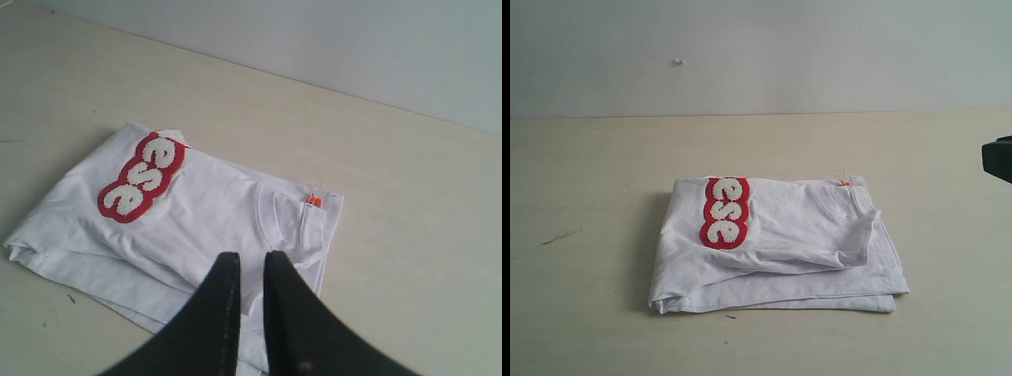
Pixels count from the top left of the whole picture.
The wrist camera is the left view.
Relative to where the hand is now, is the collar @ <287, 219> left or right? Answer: Right
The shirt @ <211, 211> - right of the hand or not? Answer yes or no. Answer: No
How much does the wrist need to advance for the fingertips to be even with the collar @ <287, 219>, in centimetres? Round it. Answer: 29 cm
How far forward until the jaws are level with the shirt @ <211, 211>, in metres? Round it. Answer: 0.30 m
